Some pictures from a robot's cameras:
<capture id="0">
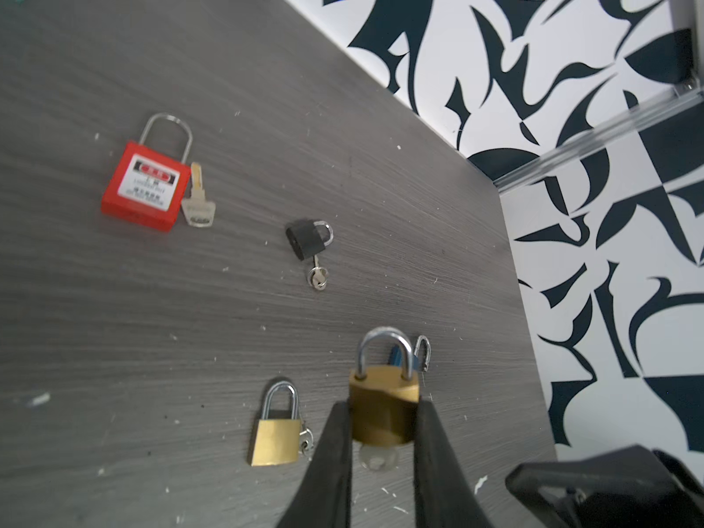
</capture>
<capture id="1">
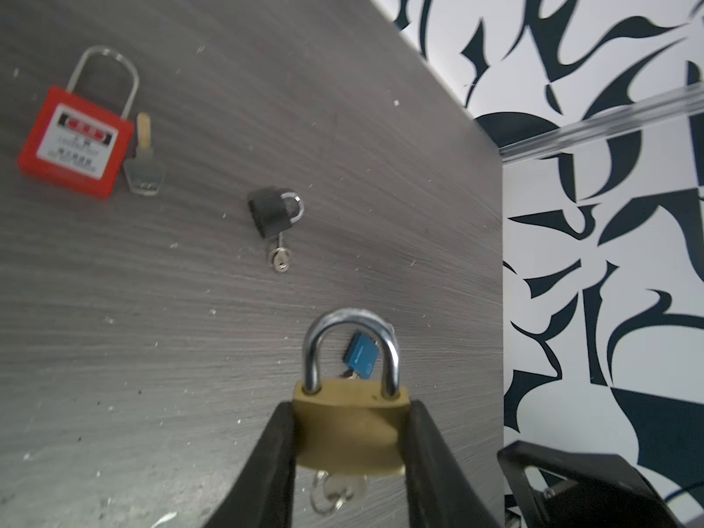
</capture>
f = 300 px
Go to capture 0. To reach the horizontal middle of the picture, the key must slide right.
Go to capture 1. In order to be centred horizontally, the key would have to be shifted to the right.
